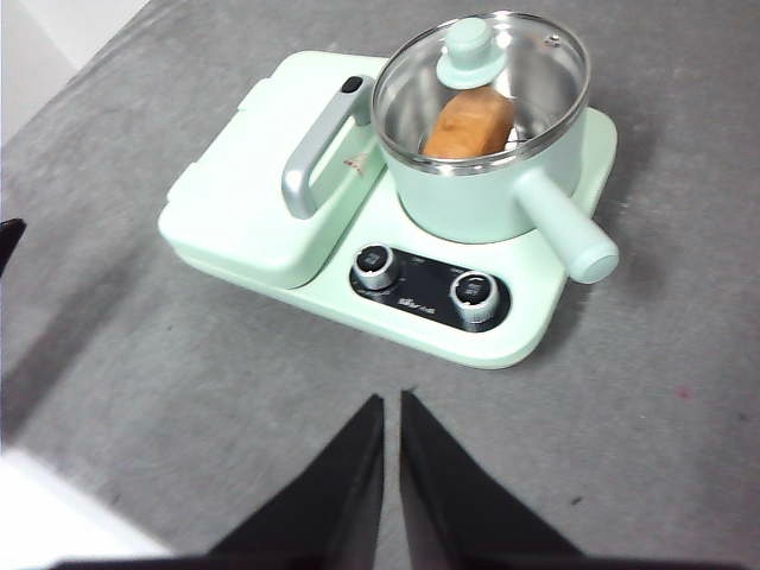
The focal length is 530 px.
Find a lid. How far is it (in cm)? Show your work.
Position in the image: (481, 71)
Edge pixels: (377, 129), (586, 54)
Apparent span = sqrt((586 - 377)^2 + (129 - 54)^2) = 222 px
Physical span: about 15.1 cm
Distance = focal length * physical span / apparent span = 530 * 15.1 / 222 = 36.0 cm
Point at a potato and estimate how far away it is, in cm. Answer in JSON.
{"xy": [469, 125], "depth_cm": 37.6}
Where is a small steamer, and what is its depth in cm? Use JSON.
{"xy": [481, 178], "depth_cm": 35.8}
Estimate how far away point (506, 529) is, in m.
0.07
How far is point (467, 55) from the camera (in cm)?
34.7
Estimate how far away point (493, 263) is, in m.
0.41
